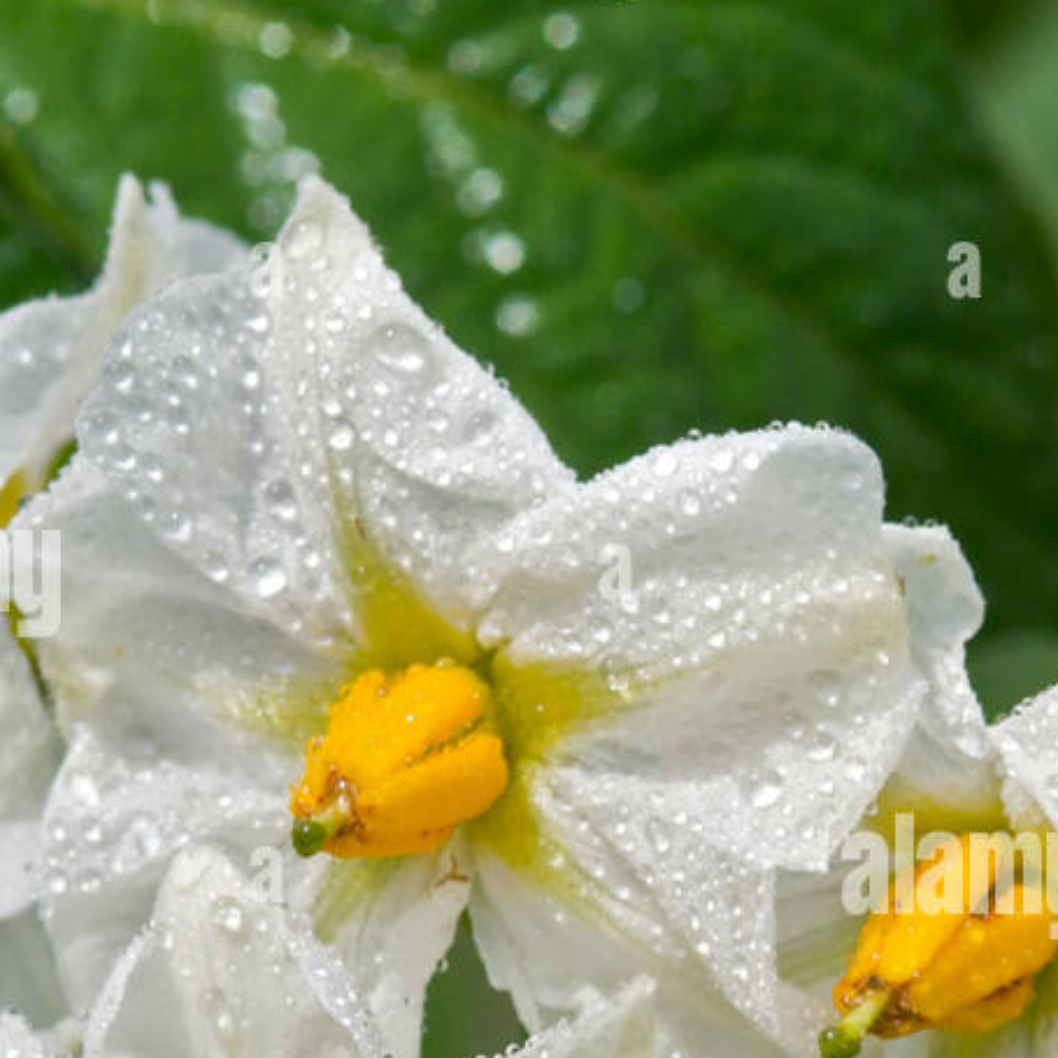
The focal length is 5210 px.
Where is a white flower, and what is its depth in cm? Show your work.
Location: (461, 656)
Edge pixels: (80, 475), (833, 847)
Size in the image = √((833 - 80)² + (847 - 475)²) = 840 px
Real size ≈ 2.7 cm
Distance from the camera = focal length · real size / size in the image = 5210 · 2.7 / 840 = 16.7 cm
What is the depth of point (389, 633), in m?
0.174
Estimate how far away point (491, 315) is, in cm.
19.0
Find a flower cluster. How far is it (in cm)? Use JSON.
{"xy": [924, 963], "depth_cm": 16.0}
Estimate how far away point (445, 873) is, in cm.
17.2
